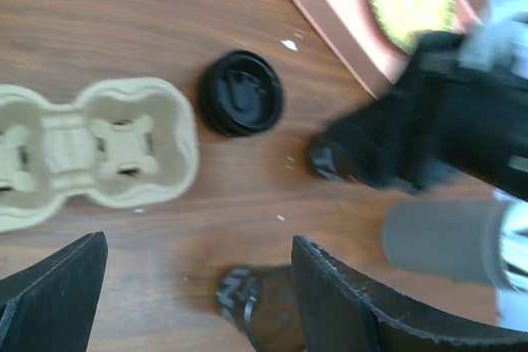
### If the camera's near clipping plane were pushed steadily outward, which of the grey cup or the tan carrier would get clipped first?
the tan carrier

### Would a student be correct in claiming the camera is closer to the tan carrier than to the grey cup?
yes

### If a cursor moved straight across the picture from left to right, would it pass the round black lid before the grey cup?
yes

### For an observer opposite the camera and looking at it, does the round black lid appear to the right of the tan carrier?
no

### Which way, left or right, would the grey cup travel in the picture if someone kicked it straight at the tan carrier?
left

